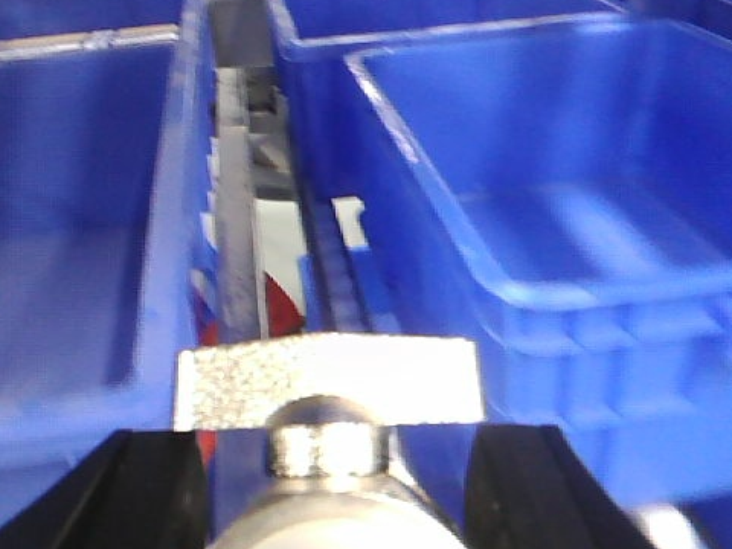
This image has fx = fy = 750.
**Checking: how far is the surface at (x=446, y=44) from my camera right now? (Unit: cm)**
Depth: 68.9 centimetres.

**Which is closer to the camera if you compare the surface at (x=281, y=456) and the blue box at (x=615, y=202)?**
The surface at (x=281, y=456) is in front.

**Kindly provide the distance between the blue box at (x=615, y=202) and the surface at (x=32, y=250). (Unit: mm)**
approx 540 millimetres

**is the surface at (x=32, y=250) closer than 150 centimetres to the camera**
yep

